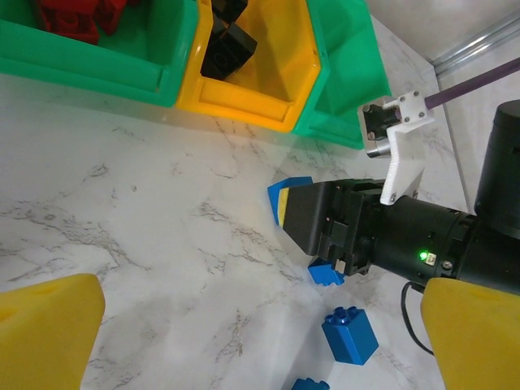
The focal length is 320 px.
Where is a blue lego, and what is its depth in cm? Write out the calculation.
Location: (349, 333)
Edges: (329, 344), (371, 327)
Size in the image = sqrt((371 - 329)^2 + (344 - 327)^2) = 45 px
Actual size ≈ 4.3 cm
Depth = focal length * actual size / size in the image = 320 * 4.3 / 45 = 30.6 cm
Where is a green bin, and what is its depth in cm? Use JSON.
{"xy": [138, 64], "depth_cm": 21.6}
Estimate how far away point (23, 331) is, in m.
0.066
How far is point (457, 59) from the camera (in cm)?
71.7
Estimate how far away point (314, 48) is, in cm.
29.2
